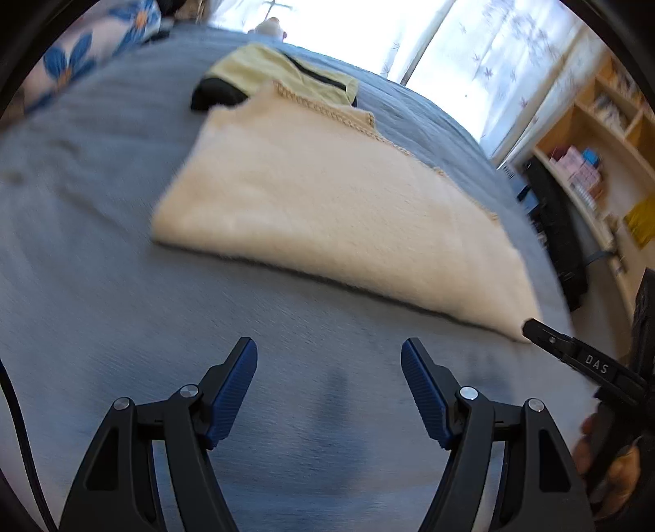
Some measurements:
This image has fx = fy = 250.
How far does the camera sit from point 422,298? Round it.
The camera is 0.23 m from point 422,298.
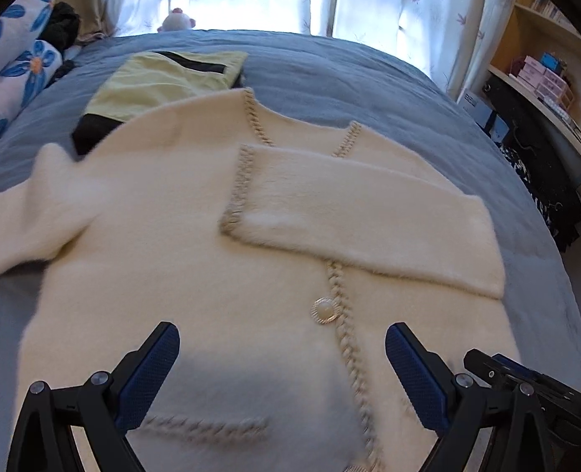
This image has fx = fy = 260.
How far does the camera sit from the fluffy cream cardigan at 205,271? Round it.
The camera is 0.21 m from the fluffy cream cardigan at 205,271.
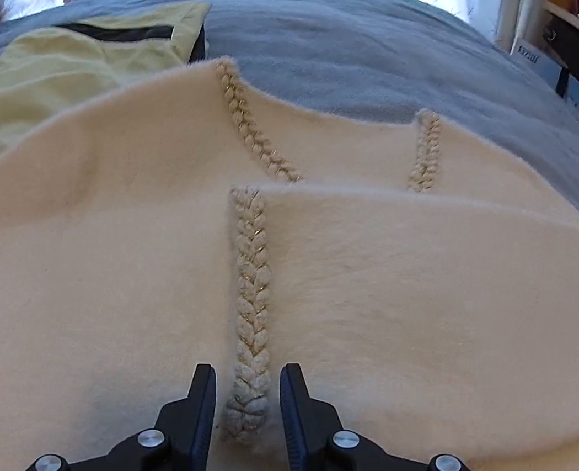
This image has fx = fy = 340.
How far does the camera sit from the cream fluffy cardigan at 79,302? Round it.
The camera is 0.14 m from the cream fluffy cardigan at 79,302.
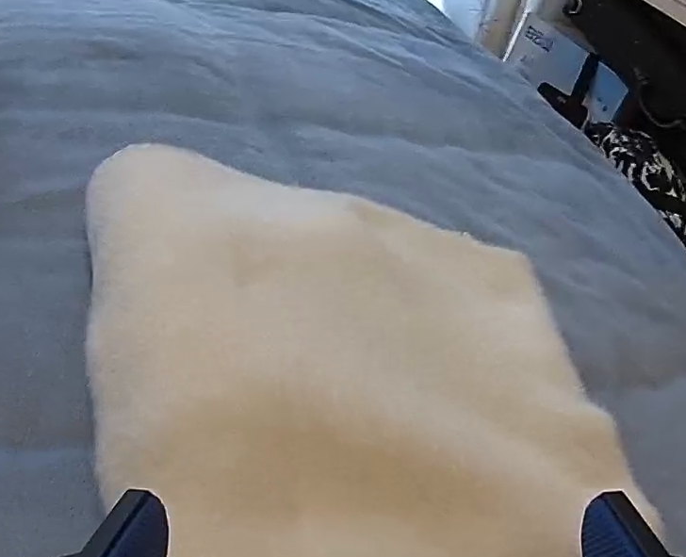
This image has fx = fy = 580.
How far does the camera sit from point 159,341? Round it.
The camera is 0.24 m from point 159,341.
